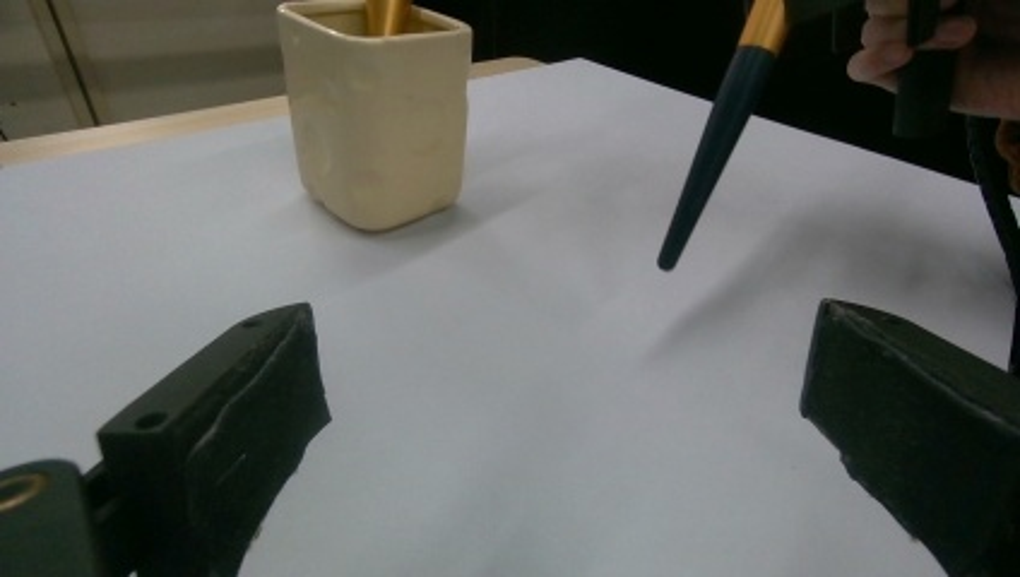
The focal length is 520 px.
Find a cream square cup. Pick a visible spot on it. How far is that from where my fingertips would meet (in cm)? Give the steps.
Where the fingertips would meet: at (555, 323), depth ≈ 11.4 cm
Cream square cup: at (376, 90), depth ≈ 24.9 cm
Forward = object depth − fingertip depth = 24.9 − 11.4 = 13.5 cm
Right of the fingertips ≈ -7.4 cm
Down from the fingertips ≈ -10.3 cm
Distance = √(forward² + right² + down²) = √(13.5² + (-7.4)² + (-10.3)²) = 18.5 cm
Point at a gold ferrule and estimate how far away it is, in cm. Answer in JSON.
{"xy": [766, 30], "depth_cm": 20.9}
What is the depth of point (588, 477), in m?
0.20
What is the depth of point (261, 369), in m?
0.07
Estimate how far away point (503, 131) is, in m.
0.46
